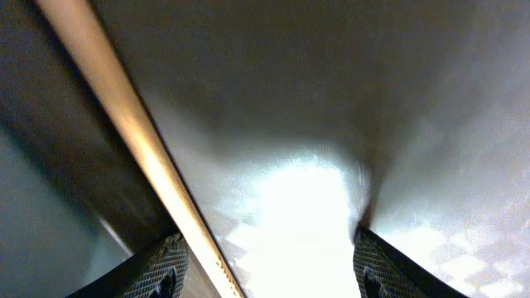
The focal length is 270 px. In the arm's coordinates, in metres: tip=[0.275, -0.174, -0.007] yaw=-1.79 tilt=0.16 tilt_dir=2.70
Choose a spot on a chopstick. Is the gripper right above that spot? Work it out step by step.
Chopstick: pixel (136, 136)
Spot straight below the gripper: (264, 235)
Error right in the picture ~ -0.035 m
Error up in the picture ~ 0.043 m
Picture right, in the arm's axes = (cos(yaw), sin(yaw)) = (cos(-1.79), sin(-1.79)) = (-0.217, -0.976)
Picture up, in the arm's axes = (-sin(yaw), cos(yaw)) = (0.976, -0.217)
Move = error right * picture right + error up * picture up = -0.035 * (-0.217, -0.976) + 0.043 * (0.976, -0.217) = (0.050, 0.025) m
New position = tip + move = (0.275, -0.174) + (0.050, 0.025) = (0.325, -0.149) m
Length of the move = sqrt(0.050**2 + 0.025**2) = 0.056 m
Lined up (within 0.02 m)? 0.056 >= 0.02, so no
